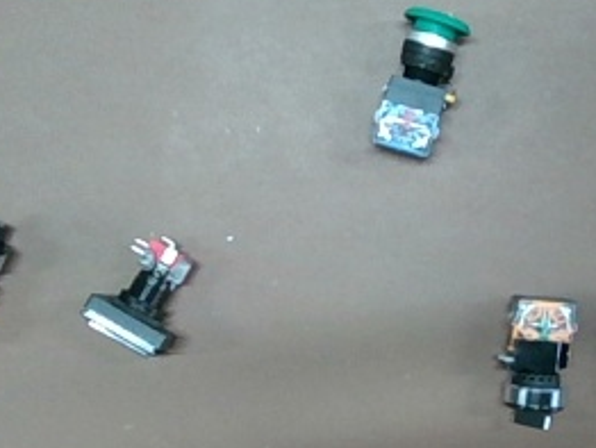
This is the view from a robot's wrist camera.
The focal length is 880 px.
How far off is the spot at 371,48 from whoever took this picture? 0.522 metres
Check: the spot at 294,48 nearer than 1 metre to camera? yes
i need the depth for the spot at 474,28 0.515 metres
